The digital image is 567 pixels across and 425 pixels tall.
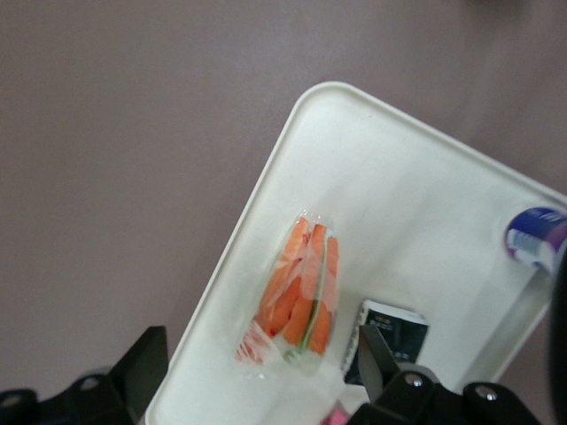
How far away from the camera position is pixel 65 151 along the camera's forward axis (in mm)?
298

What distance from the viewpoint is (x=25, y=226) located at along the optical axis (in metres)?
0.31

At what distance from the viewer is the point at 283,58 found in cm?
27.4

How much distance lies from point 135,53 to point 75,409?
0.28m

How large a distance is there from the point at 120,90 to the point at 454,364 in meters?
0.38

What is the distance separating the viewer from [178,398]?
336mm

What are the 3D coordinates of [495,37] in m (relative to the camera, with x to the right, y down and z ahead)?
(0.161, -0.136, 0.261)

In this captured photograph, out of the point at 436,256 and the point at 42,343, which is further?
the point at 42,343

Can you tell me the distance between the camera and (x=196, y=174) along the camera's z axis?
0.29 metres

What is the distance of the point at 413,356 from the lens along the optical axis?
0.28 meters

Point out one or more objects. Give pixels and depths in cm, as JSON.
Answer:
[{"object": "tray", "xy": [417, 221], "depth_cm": 28.9}]

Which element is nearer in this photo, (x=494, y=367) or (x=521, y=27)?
(x=521, y=27)

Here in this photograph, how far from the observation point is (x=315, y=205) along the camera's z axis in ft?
0.96

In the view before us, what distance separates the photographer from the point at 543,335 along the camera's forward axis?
301 millimetres

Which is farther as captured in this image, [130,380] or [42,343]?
[42,343]

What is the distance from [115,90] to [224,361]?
263 mm

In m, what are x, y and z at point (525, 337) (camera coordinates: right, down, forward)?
(0.208, 0.109, 0.295)

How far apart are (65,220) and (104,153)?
74 millimetres
